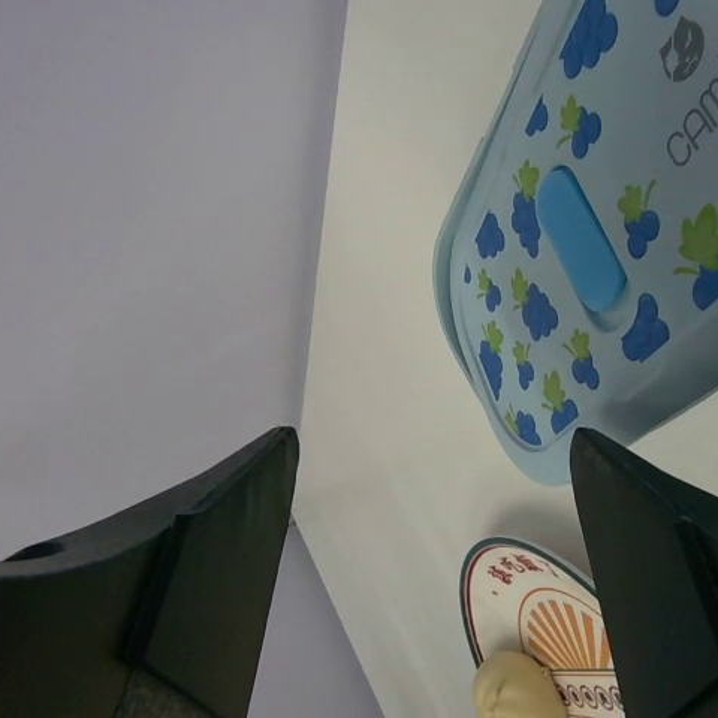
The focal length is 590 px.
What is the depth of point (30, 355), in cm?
41.7
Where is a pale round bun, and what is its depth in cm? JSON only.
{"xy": [515, 687], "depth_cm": 32.2}
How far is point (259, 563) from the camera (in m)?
0.118
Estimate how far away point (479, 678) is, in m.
0.342
